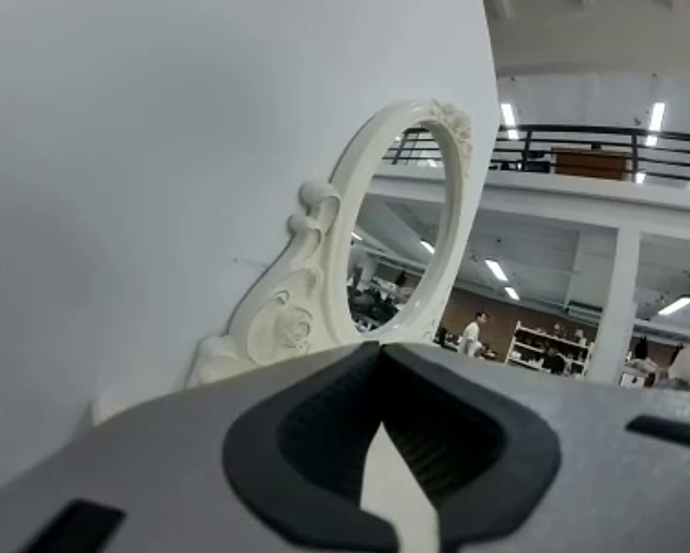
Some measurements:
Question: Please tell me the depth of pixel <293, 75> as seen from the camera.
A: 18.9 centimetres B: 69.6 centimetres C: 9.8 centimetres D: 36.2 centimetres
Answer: D: 36.2 centimetres

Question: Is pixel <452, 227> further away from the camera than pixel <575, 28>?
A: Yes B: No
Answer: B: No

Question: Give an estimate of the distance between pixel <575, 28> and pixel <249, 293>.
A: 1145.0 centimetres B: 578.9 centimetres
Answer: B: 578.9 centimetres

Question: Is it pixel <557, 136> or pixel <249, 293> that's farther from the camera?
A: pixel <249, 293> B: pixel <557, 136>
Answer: B: pixel <557, 136>

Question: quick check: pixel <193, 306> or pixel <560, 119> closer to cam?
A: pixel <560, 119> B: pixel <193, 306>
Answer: B: pixel <193, 306>

